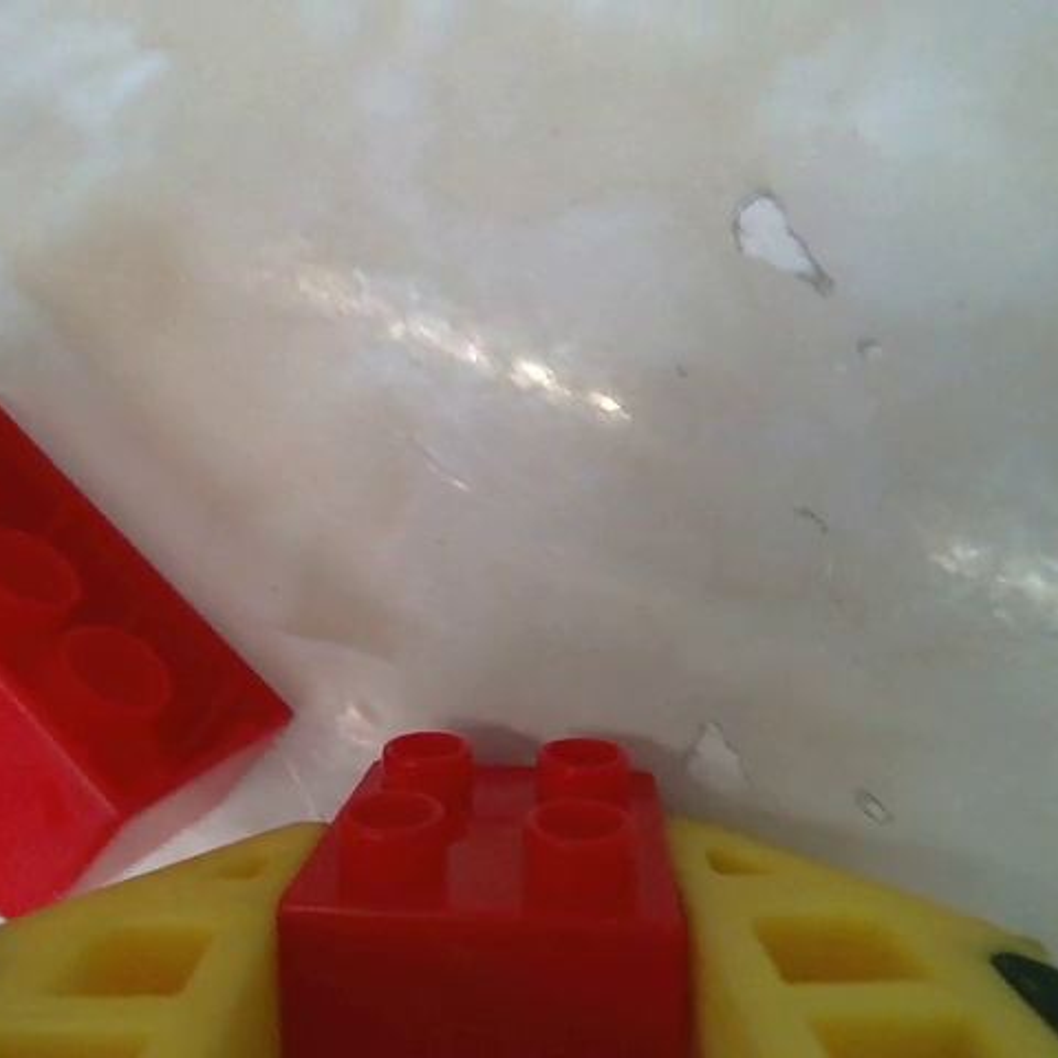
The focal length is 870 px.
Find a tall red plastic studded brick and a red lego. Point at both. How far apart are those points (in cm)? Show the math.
Tall red plastic studded brick: pixel (488, 913), depth ≈ 6.8 cm
Red lego: pixel (27, 688), depth ≈ 8.1 cm
Difference in the image plane ≈ 4.6 cm
Depth difference = 8.1 - 6.8 = 1.3 cm
Straight-line distance = √(difference in the image plane² + depth difference²) = √(4.6² + 1.3²) = 4.8 cm
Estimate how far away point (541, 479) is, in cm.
9.5
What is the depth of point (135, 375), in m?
0.11
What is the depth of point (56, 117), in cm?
10.8
